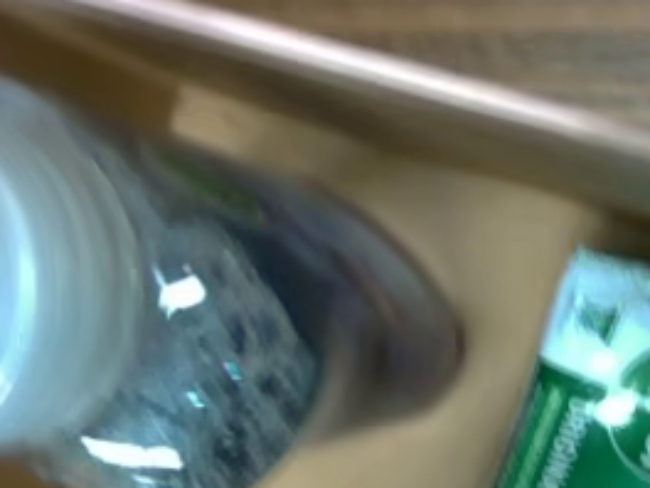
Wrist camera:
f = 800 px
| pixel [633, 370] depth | 15.4cm |
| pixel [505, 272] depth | 19.6cm |
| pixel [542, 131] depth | 10.6cm |
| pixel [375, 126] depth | 18.3cm |
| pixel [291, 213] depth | 13.7cm |
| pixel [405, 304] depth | 16.4cm |
